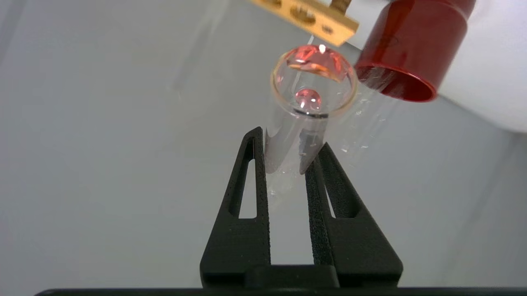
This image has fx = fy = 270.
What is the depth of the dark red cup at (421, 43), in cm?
23.5
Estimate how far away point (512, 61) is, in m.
0.291
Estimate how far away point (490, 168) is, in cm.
48.5
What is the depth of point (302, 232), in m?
0.471
